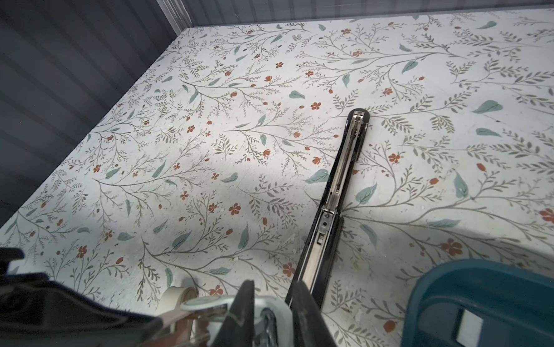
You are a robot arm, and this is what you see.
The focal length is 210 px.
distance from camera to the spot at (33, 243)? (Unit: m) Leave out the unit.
0.358
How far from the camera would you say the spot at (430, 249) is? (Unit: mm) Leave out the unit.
212
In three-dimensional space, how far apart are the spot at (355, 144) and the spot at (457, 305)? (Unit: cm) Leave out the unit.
16.9
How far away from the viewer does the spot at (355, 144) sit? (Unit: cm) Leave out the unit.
26.1
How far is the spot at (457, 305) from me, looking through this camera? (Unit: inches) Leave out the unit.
7.2
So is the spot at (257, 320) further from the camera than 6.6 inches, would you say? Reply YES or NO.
NO.
